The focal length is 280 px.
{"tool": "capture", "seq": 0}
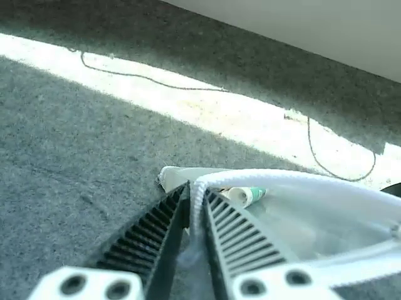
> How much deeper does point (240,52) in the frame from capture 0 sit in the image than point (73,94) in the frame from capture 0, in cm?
Close to 7.9 cm.
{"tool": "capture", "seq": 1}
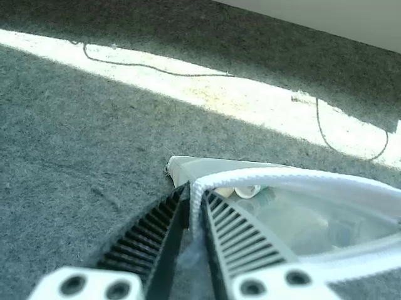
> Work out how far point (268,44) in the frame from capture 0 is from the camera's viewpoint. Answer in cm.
Approximately 43.0 cm.
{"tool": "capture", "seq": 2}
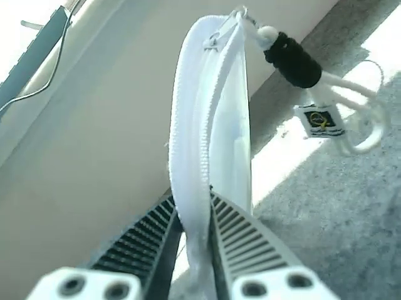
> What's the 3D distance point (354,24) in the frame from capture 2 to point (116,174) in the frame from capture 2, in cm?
Close to 43.3 cm.
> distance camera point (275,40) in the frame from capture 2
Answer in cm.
It's about 15.5 cm away.
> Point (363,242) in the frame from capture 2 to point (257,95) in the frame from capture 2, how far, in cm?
It comes to 31.1 cm.
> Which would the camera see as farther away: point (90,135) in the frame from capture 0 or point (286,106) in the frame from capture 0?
Point (286,106) in the frame from capture 0.
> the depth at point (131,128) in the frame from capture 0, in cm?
Close to 33.1 cm.
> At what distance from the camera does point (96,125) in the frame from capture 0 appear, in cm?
I'd say 32.4 cm.
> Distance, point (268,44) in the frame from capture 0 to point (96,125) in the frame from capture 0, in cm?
Best guess: 27.8 cm.
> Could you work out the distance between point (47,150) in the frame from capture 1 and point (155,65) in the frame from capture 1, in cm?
That's roughly 16.3 cm.
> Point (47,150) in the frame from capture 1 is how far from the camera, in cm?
It's 30.3 cm away.
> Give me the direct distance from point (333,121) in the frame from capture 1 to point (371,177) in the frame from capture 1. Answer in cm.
Just about 8.2 cm.
